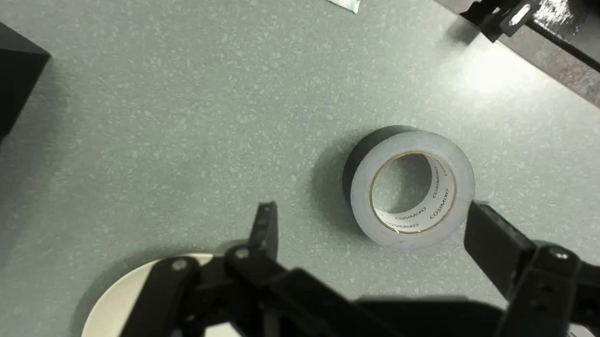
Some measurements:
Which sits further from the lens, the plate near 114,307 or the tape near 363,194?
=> I think the plate.
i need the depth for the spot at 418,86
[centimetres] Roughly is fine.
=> The spot at 418,86 sits about 36 cm away.
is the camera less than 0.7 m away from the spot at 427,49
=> yes
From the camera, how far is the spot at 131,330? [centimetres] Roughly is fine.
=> About 8 cm from the camera.
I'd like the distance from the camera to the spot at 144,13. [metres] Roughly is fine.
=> That's 0.34 m.
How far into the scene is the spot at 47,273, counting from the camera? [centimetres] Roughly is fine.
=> Estimated at 39 cm.
